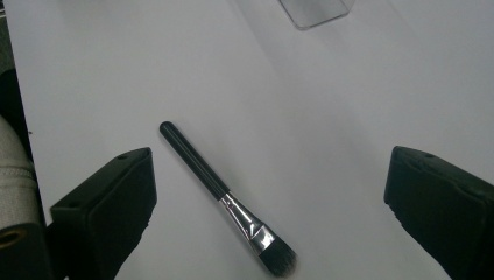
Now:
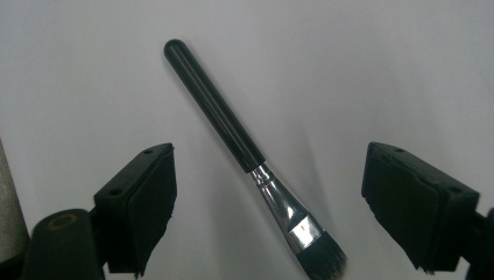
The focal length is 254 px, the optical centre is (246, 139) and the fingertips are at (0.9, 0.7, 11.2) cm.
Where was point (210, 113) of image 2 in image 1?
[191, 165]
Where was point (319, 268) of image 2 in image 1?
[276, 264]
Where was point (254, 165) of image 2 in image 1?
[222, 193]
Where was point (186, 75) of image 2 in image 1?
[175, 142]
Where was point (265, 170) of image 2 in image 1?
[231, 197]
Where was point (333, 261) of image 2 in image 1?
[285, 257]
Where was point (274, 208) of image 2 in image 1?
[239, 223]
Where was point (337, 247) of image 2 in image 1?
[288, 247]
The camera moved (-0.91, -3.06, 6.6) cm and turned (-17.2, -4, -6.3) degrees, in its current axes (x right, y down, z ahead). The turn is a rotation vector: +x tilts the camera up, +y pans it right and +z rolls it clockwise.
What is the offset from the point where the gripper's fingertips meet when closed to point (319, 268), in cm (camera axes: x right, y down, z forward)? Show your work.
Match in image 1: (276, 264)
Lens distortion: small
With the camera's turn undone = (276, 264) rotated by (17.2, 4, 6.3) degrees = (282, 183)
Shift in y = 183 - 268 = -85 px
Pixels from centre = 183 - 139 = 44 px
Depth = (focal length * move down - pixels from centre * move ahead) / shift = (254 * (-3.06) - 44 * 6.6) / (-85) = (-777.24 - 290.4) / (-85) = -1067.64 / (-85) = 12.6 cm
Right of the camera = (x - centre x) * depth / focal length = (319 - 246) * 12.6 / 254 = 3.6 cm
Down from the camera = (y - centre y) * depth / focal length = (268 - 139) * 12.6 / 254 = 6.4 cm
From the fingertips = (right, down, depth) - fingertips = (3.6, 6.4, 12.6) - (0.9, 0.7, 11.2) = (2.7, 5.7, 1.4) cm
Between the fingers? no
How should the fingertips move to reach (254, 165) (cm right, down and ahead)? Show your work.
Match in image 1: (222, 193)
Lens distortion: small
With the camera's turn undone = (222, 193) rotated by (17.2, 4, 6.3) degrees = (239, 114)
Shift in y = 114 - 165 = -51 px
Pixels from centre = 114 - 139 = -25 px
Depth = (focal length * move down - pixels from centre * move ahead) / shift = (254 * (-3.06) - (-25) * 6.6) / (-51) = (-777.24 - (-165)) / (-51) = -612.24 / (-51) = 12.0 cm
Right of the camera = (x - centre x) * depth / focal length = (254 - 246) * 12.0 / 254 = 0.4 cm
Down from the camera = (y - centre y) * depth / focal length = (165 - 139) * 12.0 / 254 = 1.2 cm
From the fingertips = (right, down, depth) - fingertips = (0.4, 1.2, 12.0) - (0.9, 0.7, 11.2) = (-0.5, 0.5, 0.8) cm
Between the fingers? maybe
